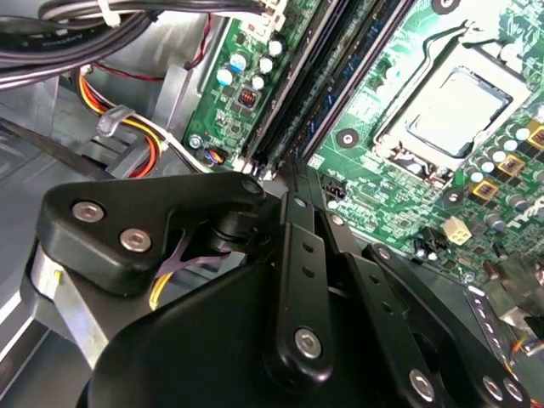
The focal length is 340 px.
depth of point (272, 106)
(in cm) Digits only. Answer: 16.1
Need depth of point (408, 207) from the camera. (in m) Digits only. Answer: 0.208
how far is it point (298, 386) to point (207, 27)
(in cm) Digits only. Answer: 16.4
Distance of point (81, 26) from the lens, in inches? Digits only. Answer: 4.4
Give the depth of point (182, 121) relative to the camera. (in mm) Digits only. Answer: 194
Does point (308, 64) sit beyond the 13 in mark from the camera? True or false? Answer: False
